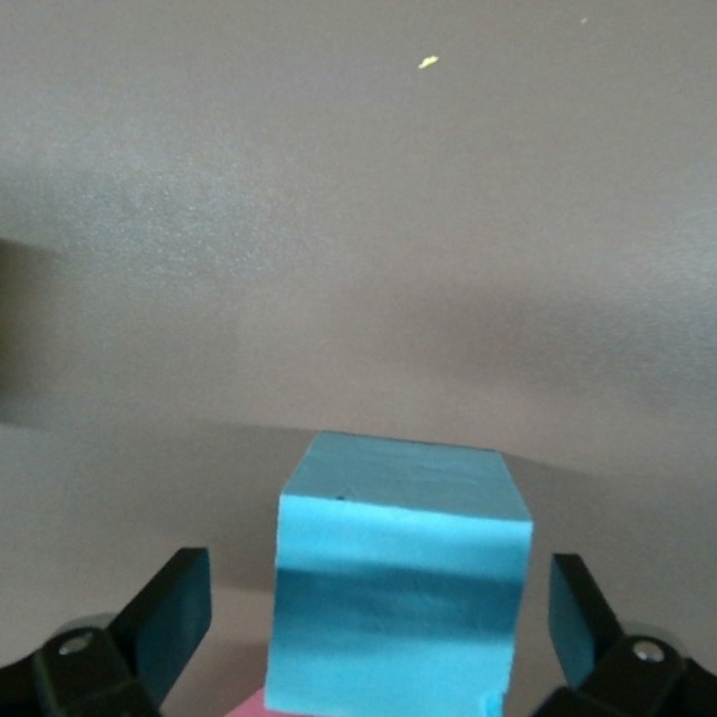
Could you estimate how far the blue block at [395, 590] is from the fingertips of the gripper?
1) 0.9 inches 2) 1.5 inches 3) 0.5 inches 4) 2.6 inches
1
